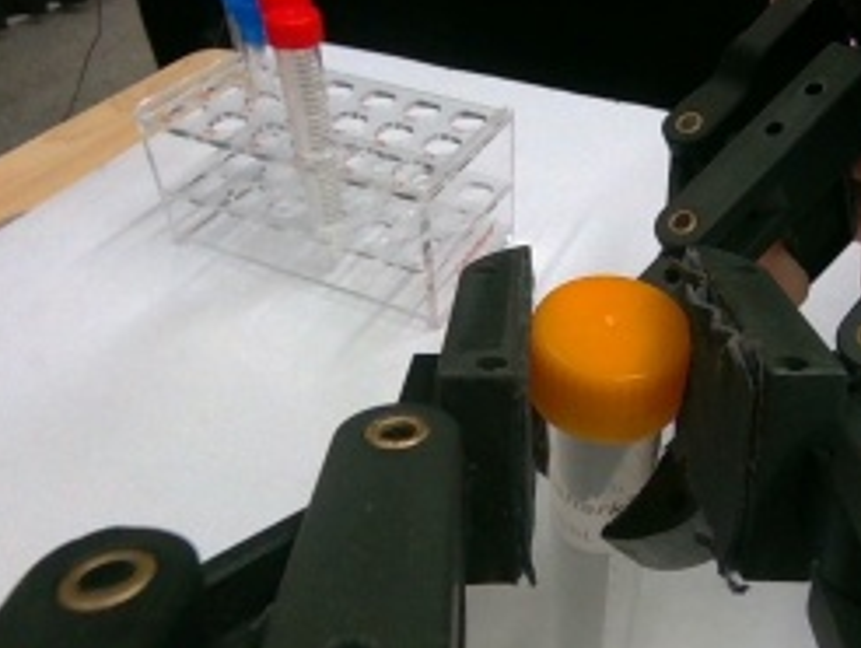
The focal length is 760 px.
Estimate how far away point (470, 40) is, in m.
1.089
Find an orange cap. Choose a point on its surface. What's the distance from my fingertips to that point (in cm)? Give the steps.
Where the fingertips would meet: pixel (600, 339), depth ≈ 11.4 cm
Orange cap: pixel (610, 331), depth ≈ 10.0 cm
Ahead = object depth - fingertip depth = 10.0 - 11.4 = -1.4 cm
Right of the fingertips ≈ 0.0 cm
Down from the fingertips ≈ -0.2 cm
Total distance = √(ahead² + right² + down²) = √((-1.4)² + 0.0² + (-0.2)²) = 1.4 cm
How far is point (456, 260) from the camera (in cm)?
35.4
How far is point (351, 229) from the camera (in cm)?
35.7
